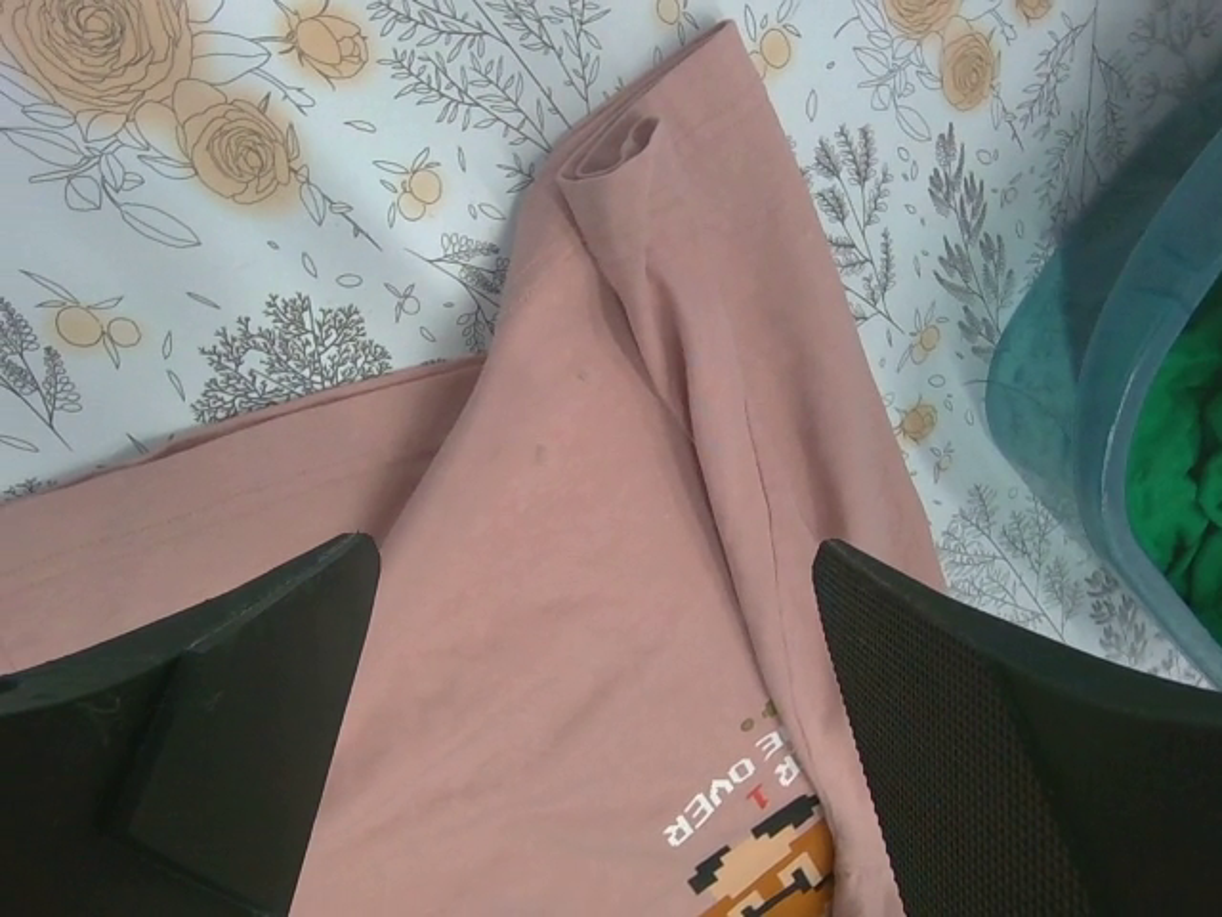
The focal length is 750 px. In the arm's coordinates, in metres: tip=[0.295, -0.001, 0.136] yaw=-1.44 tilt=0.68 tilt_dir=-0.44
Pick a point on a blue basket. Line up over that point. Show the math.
Blue basket: pixel (1051, 358)
Spot straight below the gripper: (450, 412)
Error right in the image ≈ 0.286 m
Error up in the image ≈ 0.002 m
Image right, in the arm's axes = (cos(yaw), sin(yaw)) = (cos(-1.44), sin(-1.44)) = (0.130, -0.991)
Image up, in the arm's axes = (-sin(yaw), cos(yaw)) = (0.991, 0.130)
Move = error right * image right + error up * image up = 0.286 * (0.130, -0.991) + 0.002 * (0.991, 0.130) = (0.039, -0.283) m
Goal = tip + move = (0.295, -0.001) + (0.039, -0.283) = (0.334, -0.284) m
Distance to move = sqrt(0.039^2 + (-0.283)^2) = 0.286 m
Lined up to begin with (within 0.02 m)? 0.286 >= 0.02, so no
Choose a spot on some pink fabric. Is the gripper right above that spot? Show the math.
Pink fabric: pixel (600, 505)
Spot straight below the gripper: (450, 412)
Error right in the image ≈ 0.056 m
Error up in the image ≈ -0.042 m
Image right, in the arm's axes = (cos(yaw), sin(yaw)) = (cos(-1.44), sin(-1.44)) = (0.130, -0.991)
Image up, in the arm's axes = (-sin(yaw), cos(yaw)) = (0.991, 0.130)
Move = error right * image right + error up * image up = 0.056 * (0.130, -0.991) + (-0.042) * (0.991, 0.130) = (-0.034, -0.061) m
Goal = tip + move = (0.295, -0.001) + (-0.034, -0.061) = (0.261, -0.062) m
Distance to move = sqrt((-0.034)^2 + (-0.061)^2) = 0.070 m
Lined up (within 0.02 m)? 0.070 >= 0.02, so no
